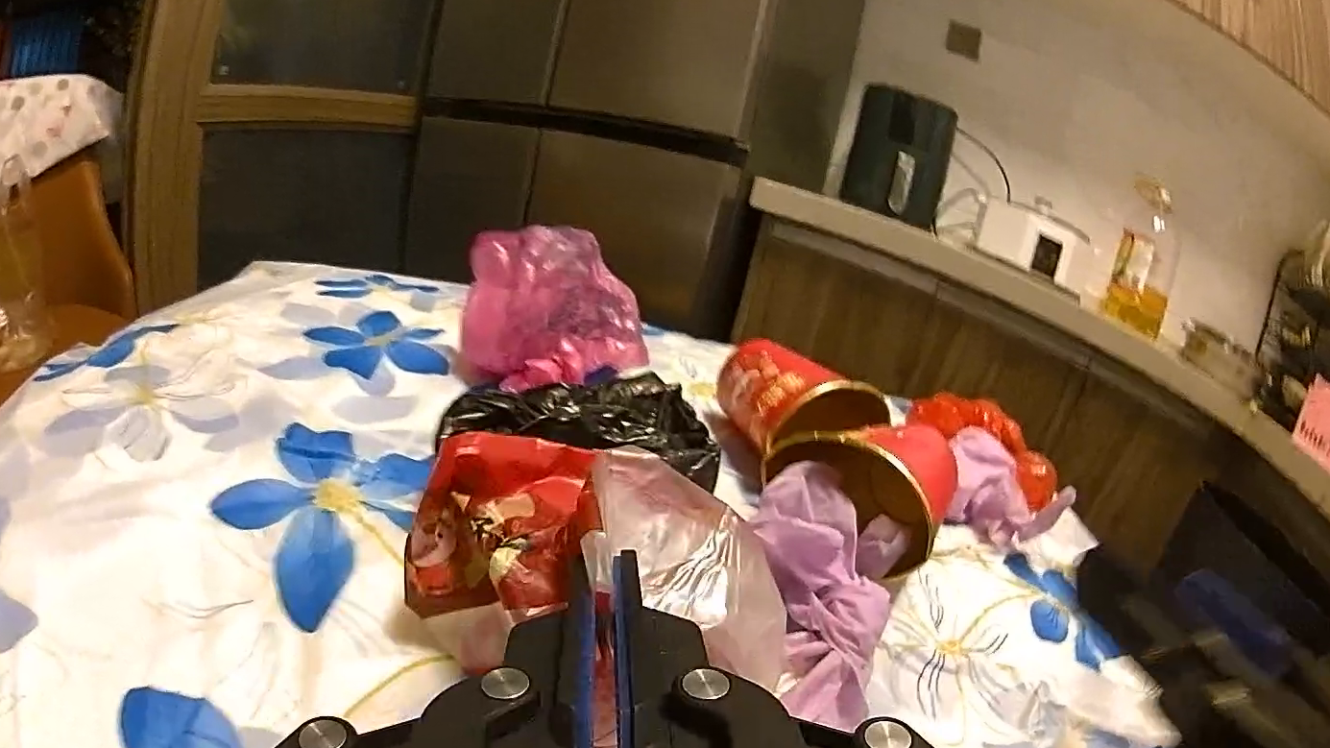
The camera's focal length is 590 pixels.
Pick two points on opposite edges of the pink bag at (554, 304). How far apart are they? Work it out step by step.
True size: about 9.9 cm
Edge pixels: (463, 316), (632, 294)
Size in the image = sqrt((632 - 463)^2 + (316 - 294)^2) = 170 px
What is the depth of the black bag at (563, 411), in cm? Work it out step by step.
True size: about 9.8 cm
Edge pixels: (462, 394), (712, 437)
Size in the image = sqrt((712 - 462)^2 + (437 - 394)^2) = 254 px
Distance = focal length * true size / size in the image = 590 * 9.8 / 254 = 22.8 cm
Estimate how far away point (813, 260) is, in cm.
91.1
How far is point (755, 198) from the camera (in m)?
0.91
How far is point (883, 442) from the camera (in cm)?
22.3
